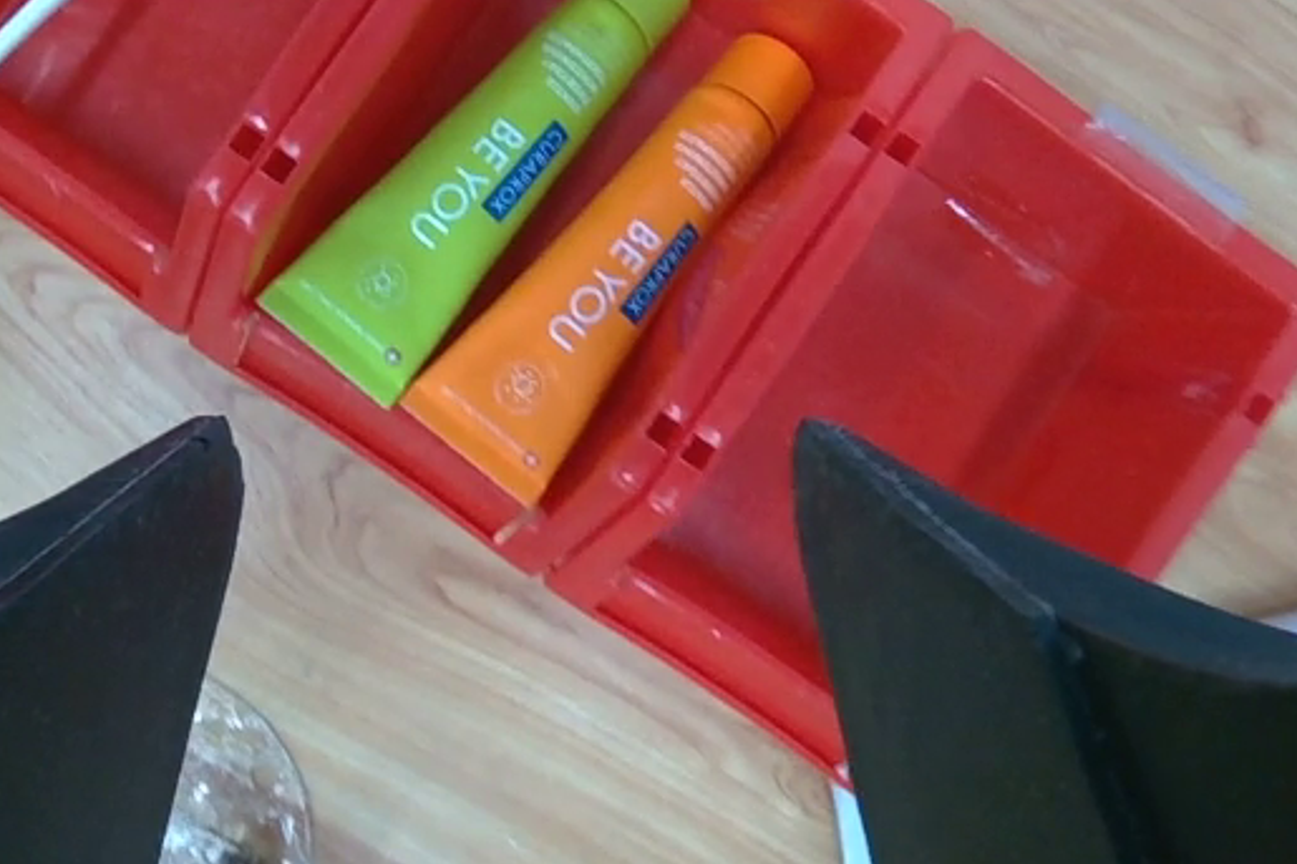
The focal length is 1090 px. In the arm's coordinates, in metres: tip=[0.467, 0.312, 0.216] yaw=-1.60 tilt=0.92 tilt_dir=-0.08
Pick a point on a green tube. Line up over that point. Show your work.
Green tube: at (371, 293)
Where the gripper would land: (473, 406)
Offset right in the image ~ -0.028 m
Offset up in the image ~ 0.031 m
Image right, in the arm's axes = (cos(yaw), sin(yaw)) = (cos(-1.60), sin(-1.60)) = (-0.029, -1.000)
Image up, in the arm's axes = (-sin(yaw), cos(yaw)) = (1.000, -0.029)
Move = offset right * image right + offset up * image up = -0.028 * (-0.029, -1.000) + 0.031 * (1.000, -0.029) = (0.032, 0.027) m
Goal = tip + move = (0.467, 0.312) + (0.032, 0.027) = (0.499, 0.339) m
Distance to move = sqrt(0.032**2 + 0.027**2) = 0.042 m
Already lined up (within 0.02 m)? 0.042 >= 0.02, so no
